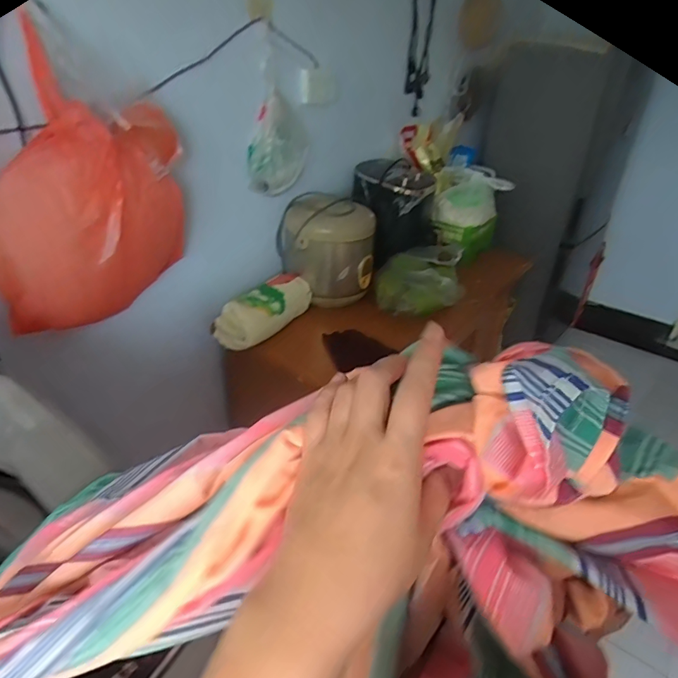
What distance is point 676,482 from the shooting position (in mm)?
230

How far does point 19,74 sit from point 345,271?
0.84 m

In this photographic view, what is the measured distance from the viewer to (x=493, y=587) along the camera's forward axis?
0.890ft

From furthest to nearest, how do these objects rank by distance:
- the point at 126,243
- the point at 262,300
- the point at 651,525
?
the point at 262,300 → the point at 126,243 → the point at 651,525

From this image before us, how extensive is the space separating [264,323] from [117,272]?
397 millimetres

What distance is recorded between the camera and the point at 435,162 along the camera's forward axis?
1.89m

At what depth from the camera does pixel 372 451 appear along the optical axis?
23.2 cm

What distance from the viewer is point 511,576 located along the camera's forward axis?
0.880ft

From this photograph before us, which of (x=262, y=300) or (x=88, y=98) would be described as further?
(x=262, y=300)

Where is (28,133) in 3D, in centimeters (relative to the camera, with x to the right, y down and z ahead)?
(-53.4, -35.3, 79.0)

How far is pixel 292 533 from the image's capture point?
0.722 ft

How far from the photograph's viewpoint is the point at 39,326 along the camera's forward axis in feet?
2.86

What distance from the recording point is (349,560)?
20.6 cm

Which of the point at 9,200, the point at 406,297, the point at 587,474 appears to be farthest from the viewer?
the point at 406,297

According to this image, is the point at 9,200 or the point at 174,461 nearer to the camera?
the point at 174,461

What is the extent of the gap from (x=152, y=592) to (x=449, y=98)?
2.28 meters

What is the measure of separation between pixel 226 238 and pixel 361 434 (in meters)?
1.20

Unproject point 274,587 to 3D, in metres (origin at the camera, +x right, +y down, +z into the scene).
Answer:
(-0.029, 0.112, 0.207)

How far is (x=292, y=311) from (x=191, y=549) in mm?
1030

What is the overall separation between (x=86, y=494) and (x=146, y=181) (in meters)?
0.61

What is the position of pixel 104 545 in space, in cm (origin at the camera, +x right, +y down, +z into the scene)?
(-17.9, 15.8, 35.1)

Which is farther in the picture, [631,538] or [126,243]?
[126,243]

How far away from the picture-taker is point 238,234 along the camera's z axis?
1.34m
